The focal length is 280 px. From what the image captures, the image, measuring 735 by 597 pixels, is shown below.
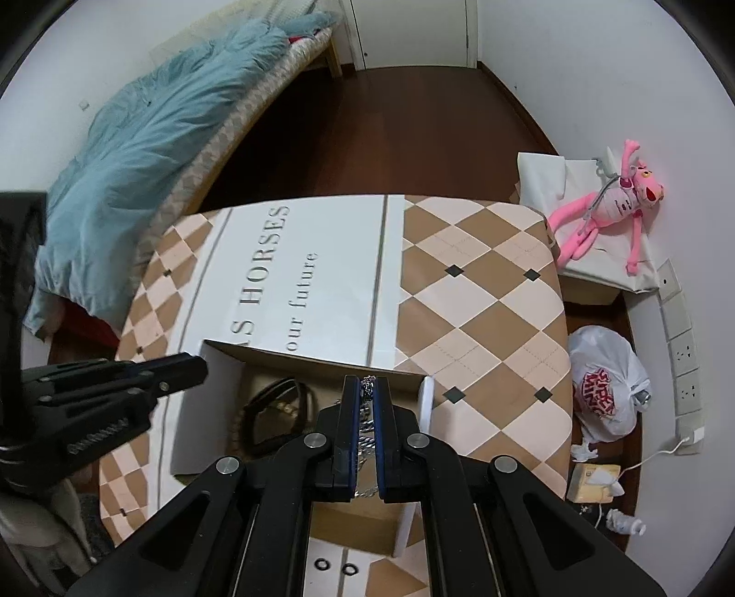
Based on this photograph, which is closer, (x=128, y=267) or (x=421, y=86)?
(x=128, y=267)

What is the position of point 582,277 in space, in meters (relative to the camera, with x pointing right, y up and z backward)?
(0.496, 0.081, -0.505)

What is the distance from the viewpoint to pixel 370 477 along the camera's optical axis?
200 millimetres

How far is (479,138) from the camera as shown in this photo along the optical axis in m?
1.03

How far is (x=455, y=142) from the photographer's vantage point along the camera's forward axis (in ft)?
3.38

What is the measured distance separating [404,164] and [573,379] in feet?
3.10

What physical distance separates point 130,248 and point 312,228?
349mm

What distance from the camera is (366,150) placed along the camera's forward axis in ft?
3.52

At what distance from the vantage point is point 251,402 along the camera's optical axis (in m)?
0.22

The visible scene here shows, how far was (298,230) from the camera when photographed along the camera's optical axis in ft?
1.06

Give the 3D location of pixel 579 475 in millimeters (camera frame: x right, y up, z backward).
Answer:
(499, -380, -433)

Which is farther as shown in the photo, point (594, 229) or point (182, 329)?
point (594, 229)

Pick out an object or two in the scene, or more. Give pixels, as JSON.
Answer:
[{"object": "silver chain", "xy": [368, 382]}]

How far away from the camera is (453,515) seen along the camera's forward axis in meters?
0.05

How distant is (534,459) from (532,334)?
114 mm

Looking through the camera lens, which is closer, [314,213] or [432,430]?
[432,430]

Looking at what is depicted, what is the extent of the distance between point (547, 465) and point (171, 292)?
0.47m

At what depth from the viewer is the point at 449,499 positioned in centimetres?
5.2
